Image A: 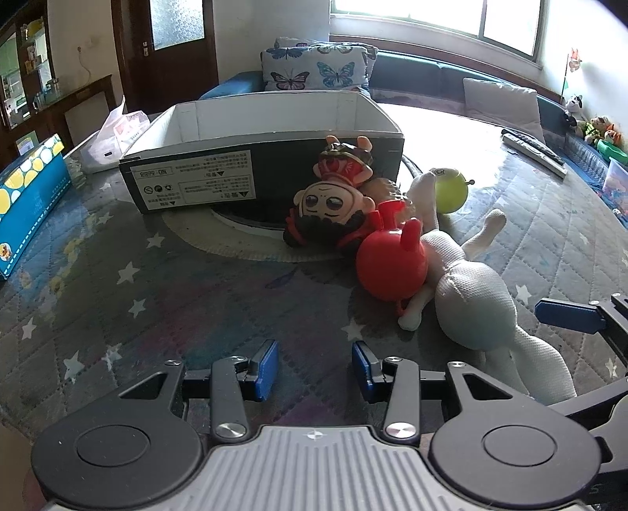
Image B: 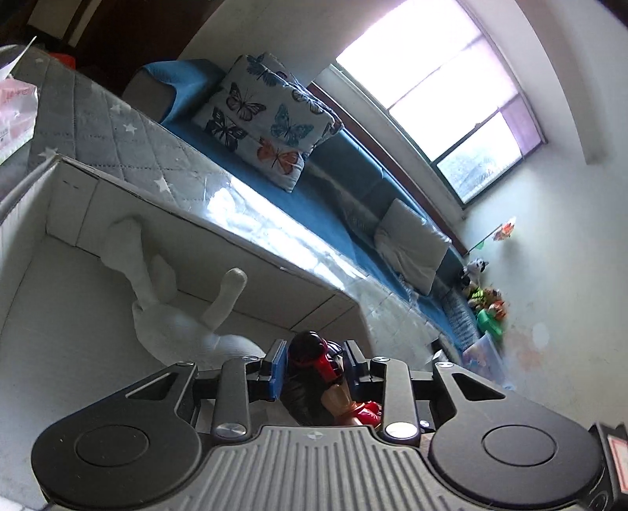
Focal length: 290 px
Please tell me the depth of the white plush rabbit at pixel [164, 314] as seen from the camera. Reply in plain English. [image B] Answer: 16.0 centimetres.
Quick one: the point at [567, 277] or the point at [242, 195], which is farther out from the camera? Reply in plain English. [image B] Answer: The point at [567, 277] is farther.
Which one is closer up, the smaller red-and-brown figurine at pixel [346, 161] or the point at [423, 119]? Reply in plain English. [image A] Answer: That's the smaller red-and-brown figurine at pixel [346, 161].
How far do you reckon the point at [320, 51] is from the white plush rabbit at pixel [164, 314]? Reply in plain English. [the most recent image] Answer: The distance is about 178.2 centimetres.
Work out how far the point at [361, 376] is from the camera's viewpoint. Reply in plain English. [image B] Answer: It's about 11.0 centimetres away.
